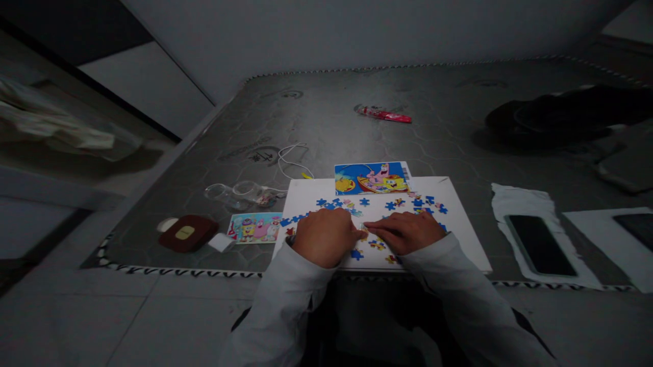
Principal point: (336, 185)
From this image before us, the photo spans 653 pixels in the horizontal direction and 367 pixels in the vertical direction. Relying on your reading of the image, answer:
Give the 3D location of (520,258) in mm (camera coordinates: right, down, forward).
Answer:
(404, 212, 347)

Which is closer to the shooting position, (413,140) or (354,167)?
(354,167)

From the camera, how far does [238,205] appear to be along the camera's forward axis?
1.534 ft

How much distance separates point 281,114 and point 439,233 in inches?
34.48

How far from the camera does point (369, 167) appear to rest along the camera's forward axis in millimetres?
358

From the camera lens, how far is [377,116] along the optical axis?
26.28 inches

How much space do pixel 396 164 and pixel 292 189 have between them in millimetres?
243

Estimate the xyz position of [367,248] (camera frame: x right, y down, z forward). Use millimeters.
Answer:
(52, 139, 268)

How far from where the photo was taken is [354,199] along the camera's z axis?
320 millimetres

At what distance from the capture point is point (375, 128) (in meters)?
0.654

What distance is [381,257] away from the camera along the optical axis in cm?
25.8

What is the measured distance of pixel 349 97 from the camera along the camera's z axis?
2.716ft

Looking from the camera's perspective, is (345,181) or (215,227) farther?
(215,227)

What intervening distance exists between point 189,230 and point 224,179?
0.738ft

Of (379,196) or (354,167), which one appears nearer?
(379,196)

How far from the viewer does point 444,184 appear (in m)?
0.323

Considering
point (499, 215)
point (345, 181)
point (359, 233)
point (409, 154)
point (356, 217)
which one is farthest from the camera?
point (409, 154)

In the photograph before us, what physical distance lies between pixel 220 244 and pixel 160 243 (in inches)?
6.56

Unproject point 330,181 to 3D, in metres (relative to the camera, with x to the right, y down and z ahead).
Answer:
(-0.014, -0.012, 0.347)

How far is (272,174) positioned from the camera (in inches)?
21.40

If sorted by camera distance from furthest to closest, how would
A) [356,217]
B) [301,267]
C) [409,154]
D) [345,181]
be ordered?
[409,154] → [345,181] → [356,217] → [301,267]

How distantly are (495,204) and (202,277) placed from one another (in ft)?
2.532

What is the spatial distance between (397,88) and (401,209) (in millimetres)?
943
